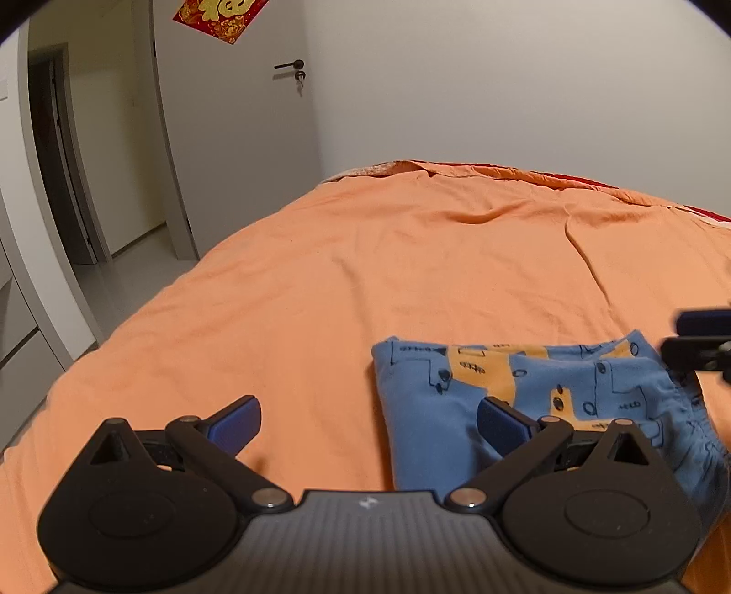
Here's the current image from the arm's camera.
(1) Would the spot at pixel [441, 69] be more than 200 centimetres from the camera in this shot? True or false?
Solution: false
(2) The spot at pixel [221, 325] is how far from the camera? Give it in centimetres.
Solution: 29.8 centimetres
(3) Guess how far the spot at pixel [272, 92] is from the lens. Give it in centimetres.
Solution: 157.5 centimetres
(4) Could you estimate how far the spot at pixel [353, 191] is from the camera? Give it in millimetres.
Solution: 602 millimetres
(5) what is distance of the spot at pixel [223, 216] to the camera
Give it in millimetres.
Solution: 2026 millimetres
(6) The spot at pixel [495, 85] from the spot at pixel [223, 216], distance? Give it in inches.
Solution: 70.7 inches
